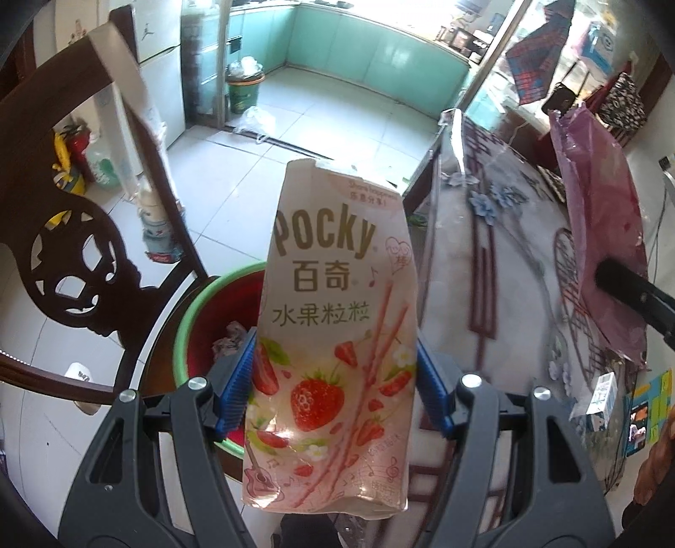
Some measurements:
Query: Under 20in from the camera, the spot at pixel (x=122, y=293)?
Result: Yes.
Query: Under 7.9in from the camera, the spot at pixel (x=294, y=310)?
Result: Yes.
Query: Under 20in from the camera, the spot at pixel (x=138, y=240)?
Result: No.
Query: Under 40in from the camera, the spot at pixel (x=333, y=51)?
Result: No.
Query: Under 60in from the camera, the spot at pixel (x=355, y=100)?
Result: No.
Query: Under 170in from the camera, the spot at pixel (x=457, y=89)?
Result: Yes.
